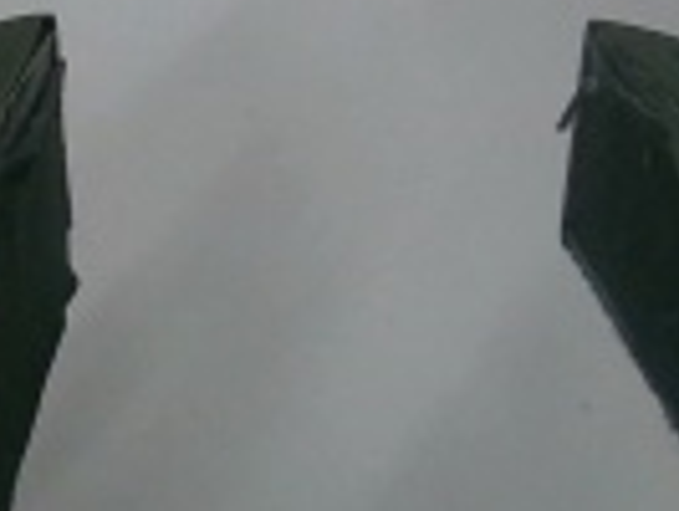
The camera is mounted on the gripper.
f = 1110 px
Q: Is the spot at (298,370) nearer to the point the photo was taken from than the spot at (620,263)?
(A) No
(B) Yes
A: (A) No
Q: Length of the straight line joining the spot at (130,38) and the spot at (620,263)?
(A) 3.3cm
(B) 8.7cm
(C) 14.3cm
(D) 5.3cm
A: (B) 8.7cm
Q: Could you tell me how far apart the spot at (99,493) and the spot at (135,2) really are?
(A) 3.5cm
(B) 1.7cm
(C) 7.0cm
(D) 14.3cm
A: (C) 7.0cm
